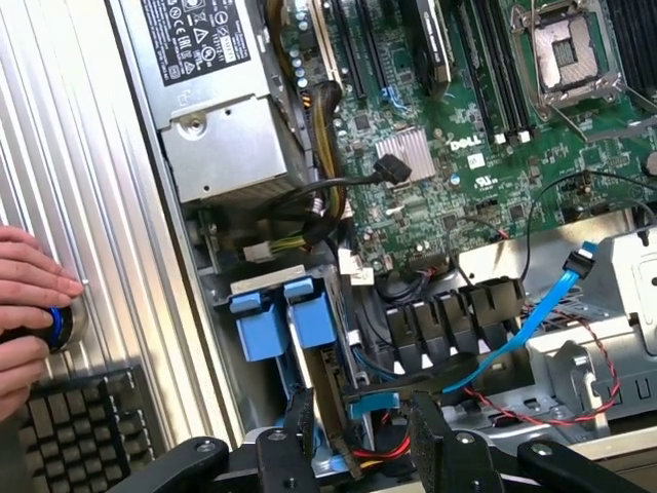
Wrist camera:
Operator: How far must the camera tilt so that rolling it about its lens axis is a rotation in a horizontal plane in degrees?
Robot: 5
